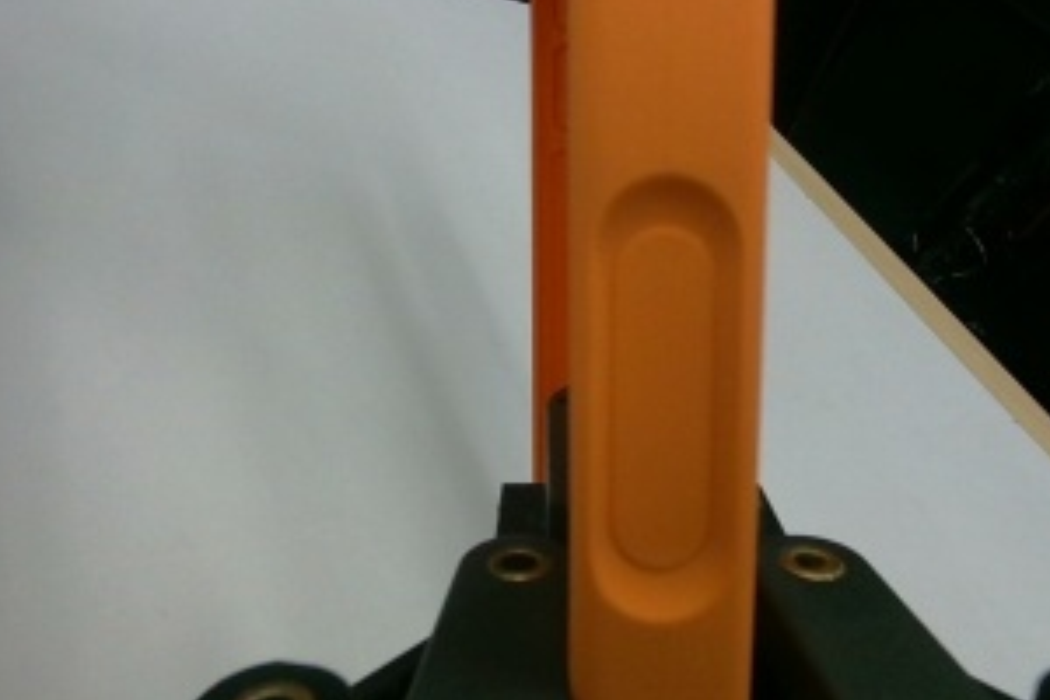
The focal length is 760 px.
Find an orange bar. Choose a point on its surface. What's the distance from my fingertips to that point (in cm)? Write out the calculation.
Where the fingertips would meet: pixel (618, 455), depth ≈ 11.2 cm
Orange bar: pixel (670, 36), depth ≈ 4.8 cm
Forward = object depth − fingertip depth = 4.8 − 11.2 = -6.4 cm
Right of the fingertips ≈ -0.2 cm
Down from the fingertips ≈ -3.2 cm
Straight-line distance = √(forward² + right² + down²) = √((-6.4)² + (-0.2)² + (-3.2)²) = 7.2 cm
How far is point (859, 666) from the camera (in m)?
0.060
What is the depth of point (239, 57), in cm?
33.9
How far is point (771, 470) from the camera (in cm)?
29.5
